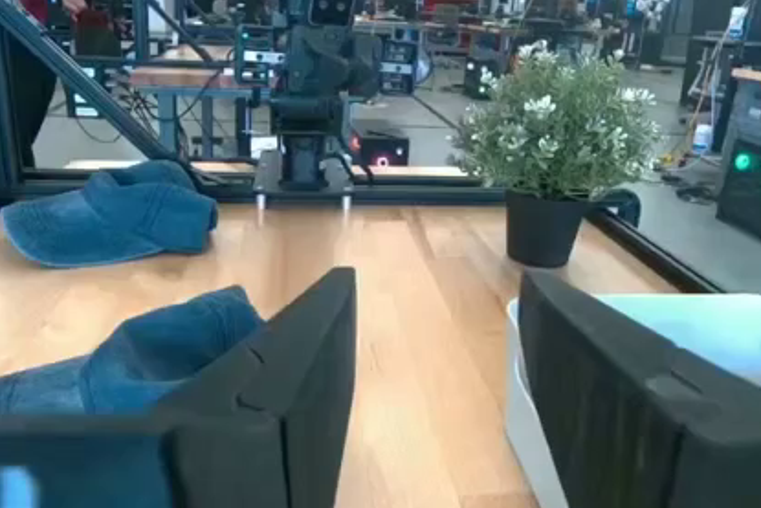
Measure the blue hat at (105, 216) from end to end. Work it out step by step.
Real span ~ 19.3 cm
Opposite edges: (6, 229), (213, 202)
Span in pixels = sqrt((213 - 6)**2 + (229 - 202)**2) = 209 px
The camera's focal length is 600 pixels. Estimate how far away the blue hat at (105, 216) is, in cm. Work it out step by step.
Distance = focal length * real span / span in pixels = 600 * 19.3 / 209 = 55.4 cm
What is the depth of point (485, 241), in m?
0.693
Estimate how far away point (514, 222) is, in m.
0.628
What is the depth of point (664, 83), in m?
4.260
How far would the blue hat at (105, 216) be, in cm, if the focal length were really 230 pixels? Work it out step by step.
Distance = focal length * real span / span in pixels = 230 * 19.3 / 209 = 21.2 cm
